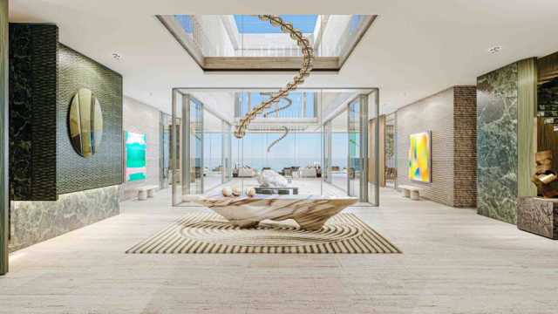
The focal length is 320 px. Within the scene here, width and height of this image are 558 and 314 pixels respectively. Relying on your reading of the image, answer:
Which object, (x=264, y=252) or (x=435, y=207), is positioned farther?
(x=435, y=207)

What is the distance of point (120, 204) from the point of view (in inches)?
328

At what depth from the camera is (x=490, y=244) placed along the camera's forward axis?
4469 mm

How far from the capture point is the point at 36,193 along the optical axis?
441cm

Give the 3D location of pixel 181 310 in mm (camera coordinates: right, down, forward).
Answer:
(-775, 1219, 2525)

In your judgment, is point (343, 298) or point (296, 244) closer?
point (343, 298)

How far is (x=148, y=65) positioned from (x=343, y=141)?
6.06m

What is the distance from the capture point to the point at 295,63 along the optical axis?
6484mm

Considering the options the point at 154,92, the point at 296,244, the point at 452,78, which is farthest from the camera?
the point at 154,92

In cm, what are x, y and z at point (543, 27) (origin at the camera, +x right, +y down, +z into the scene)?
(355, -173, 425)

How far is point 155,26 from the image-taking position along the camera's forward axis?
14.0 ft

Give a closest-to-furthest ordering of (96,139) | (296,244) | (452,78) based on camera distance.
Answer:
(296,244)
(96,139)
(452,78)

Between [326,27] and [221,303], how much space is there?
20.1ft

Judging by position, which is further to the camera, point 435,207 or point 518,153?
point 435,207

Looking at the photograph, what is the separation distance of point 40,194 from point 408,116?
395 inches

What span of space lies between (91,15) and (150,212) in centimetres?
437

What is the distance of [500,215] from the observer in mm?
6254

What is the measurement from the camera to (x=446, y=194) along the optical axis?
8.17m

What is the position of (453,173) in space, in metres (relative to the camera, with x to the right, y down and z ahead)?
(4.32, 0.40, 7.84)

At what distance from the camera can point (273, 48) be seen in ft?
24.4

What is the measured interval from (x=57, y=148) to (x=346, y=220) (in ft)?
16.3

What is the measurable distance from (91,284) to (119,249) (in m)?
1.20

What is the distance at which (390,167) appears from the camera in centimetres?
1343
